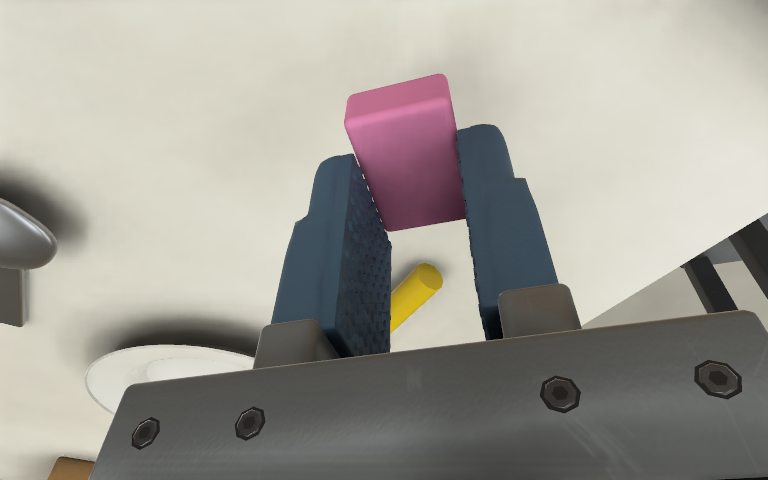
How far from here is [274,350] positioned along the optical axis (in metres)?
0.08

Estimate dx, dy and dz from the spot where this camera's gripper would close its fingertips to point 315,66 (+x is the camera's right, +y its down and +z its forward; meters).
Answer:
(-0.034, -0.048, 0.032)

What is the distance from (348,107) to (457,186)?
0.115 ft

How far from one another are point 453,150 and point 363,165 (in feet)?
0.08

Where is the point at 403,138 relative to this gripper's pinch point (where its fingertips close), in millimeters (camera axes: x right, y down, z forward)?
(-5, -12, -16)

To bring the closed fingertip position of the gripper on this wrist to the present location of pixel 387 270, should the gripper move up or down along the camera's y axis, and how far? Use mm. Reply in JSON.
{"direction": "down", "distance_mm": 21}

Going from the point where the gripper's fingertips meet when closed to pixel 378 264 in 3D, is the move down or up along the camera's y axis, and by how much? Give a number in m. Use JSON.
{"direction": "down", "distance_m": 0.019}

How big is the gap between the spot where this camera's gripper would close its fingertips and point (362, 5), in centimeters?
6.5

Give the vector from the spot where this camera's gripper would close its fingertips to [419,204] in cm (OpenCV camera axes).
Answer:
(0.0, 0.3, 0.0)

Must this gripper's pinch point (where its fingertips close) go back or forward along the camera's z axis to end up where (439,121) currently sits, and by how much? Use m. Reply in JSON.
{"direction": "back", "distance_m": 0.020}

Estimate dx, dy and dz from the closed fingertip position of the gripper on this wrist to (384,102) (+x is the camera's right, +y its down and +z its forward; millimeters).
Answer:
(-10, -20, -18)

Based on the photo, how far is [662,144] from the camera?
0.18m

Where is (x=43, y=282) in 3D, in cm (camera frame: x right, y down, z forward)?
(-18.8, 2.3, 25.9)

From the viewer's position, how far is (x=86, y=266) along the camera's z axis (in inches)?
9.76

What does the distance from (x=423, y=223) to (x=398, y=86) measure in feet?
0.13

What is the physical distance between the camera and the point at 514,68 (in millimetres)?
161

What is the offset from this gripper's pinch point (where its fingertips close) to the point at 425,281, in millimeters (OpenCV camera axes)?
(10, 33, 99)

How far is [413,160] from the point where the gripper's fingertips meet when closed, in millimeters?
14

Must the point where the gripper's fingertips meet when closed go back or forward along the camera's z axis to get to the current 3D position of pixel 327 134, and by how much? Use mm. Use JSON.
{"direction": "forward", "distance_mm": 53}

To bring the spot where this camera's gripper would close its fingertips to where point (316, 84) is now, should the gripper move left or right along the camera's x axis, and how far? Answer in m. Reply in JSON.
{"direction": "left", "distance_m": 0.034}
